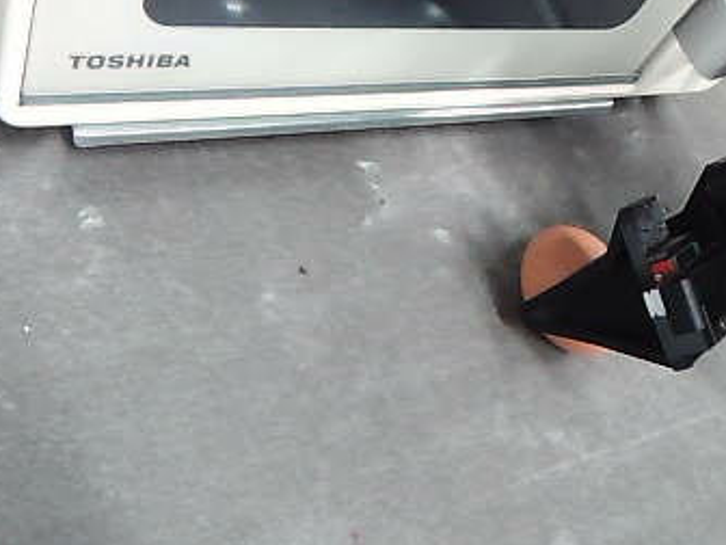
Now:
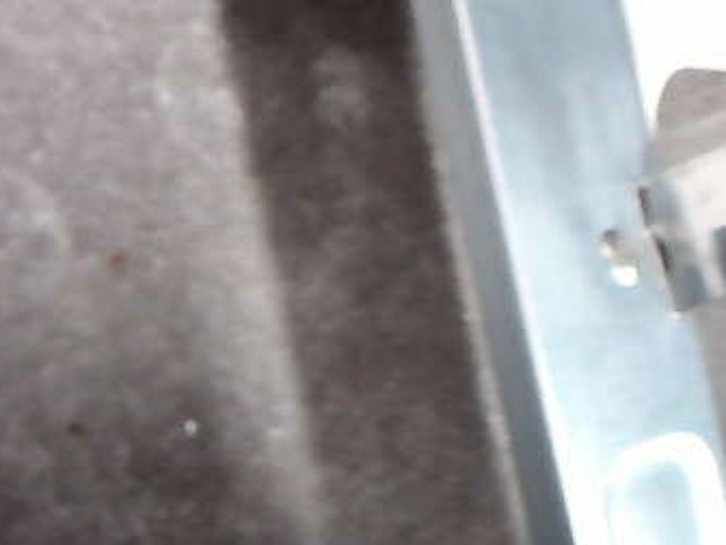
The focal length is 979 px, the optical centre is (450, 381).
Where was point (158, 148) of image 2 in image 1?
[12, 245]
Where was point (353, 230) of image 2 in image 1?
[102, 263]
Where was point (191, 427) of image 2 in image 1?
[29, 330]
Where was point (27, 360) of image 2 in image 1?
out of view
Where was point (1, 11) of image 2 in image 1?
out of view
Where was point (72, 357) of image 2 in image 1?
out of view
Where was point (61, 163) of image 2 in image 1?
out of view
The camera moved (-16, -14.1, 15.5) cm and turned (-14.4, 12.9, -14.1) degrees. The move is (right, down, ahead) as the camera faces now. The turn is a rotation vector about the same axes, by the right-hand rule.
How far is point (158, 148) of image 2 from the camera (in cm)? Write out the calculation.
In image 1: (12, 245)
Lens distortion: small
Without the rotation = (12, 245) rotated by (14.4, -12.9, 14.1) degrees = (-250, -225)
Parallax in x = -250 − 158 = -408 px
Pixels from centre = -250 − 450 = -700 px
Depth = (focal length × move right − pixels from centre × move ahead) ÷ parallax = (979 × (-16) − (-700) × 15.5) ÷ (-408) = (-15664 − (-10850)) ÷ (-408) = -4814 ÷ (-408) = 11.8 cm
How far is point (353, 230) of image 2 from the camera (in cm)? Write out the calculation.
In image 1: (102, 263)
Lens distortion: small
Without the rotation = (102, 263) rotated by (14.4, -12.9, 14.1) degrees = (-131, -162)
Parallax in x = -131 − 353 = -484 px
Pixels from centre = -131 − 450 = -581 px
Depth = (focal length × move right − pixels from centre × move ahead) ÷ parallax = (979 × (-16) − (-581) × 15.5) ÷ (-484) = (-15664 − (-9005.5)) ÷ (-484) = -6658.5 ÷ (-484) = 13.8 cm
